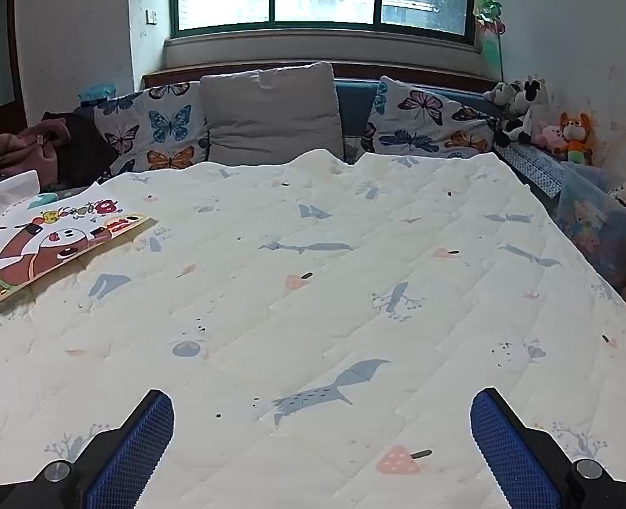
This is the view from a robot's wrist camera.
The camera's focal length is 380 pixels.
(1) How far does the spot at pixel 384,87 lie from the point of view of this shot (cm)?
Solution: It's about 157.2 cm away.
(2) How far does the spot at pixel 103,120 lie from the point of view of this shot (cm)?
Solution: It's about 151.0 cm away.
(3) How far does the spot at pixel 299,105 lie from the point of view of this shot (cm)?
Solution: It's about 154.0 cm away.
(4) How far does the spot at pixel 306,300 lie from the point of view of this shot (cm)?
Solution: It's about 35.1 cm away.
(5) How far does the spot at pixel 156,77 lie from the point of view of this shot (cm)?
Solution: It's about 180.4 cm away.
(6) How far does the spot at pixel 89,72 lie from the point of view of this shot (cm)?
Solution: It's about 158.4 cm away.
